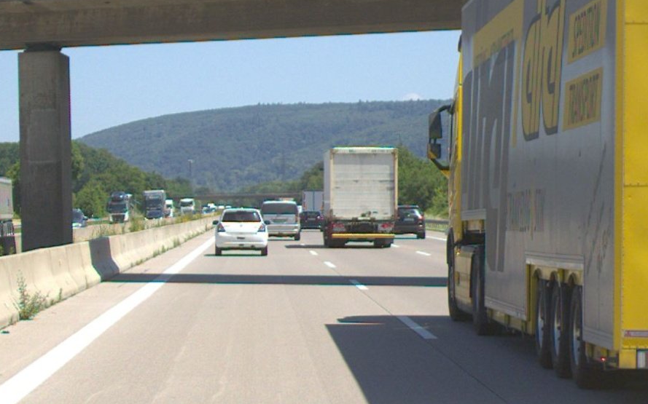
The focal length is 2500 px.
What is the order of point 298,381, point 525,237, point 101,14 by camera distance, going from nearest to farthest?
1. point 298,381
2. point 525,237
3. point 101,14

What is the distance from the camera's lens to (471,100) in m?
33.0

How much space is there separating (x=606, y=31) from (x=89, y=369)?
19.9 ft

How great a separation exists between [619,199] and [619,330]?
102 cm

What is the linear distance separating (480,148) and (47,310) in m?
6.16

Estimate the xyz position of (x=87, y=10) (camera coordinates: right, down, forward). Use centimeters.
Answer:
(-499, -403, 5279)

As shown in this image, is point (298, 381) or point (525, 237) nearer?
point (298, 381)

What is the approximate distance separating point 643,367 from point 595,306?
339 centimetres

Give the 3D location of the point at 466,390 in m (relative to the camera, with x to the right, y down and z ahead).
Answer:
(1.16, 1.53, 20.38)

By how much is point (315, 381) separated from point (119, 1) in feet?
105

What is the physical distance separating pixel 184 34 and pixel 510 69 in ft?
87.1

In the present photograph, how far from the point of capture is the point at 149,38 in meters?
54.7

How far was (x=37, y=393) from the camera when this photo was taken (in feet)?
64.3

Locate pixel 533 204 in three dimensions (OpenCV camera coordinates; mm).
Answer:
(2109, 32, 25199)

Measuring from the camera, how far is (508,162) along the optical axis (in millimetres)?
28166

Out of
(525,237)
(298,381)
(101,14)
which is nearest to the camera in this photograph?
(298,381)

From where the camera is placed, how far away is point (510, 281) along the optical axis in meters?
28.3

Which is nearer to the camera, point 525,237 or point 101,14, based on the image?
point 525,237

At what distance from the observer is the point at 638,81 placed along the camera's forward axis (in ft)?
58.6

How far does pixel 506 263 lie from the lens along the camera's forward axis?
1108 inches

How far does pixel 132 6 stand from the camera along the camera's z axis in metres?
52.4

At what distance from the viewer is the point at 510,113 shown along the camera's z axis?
28120 mm
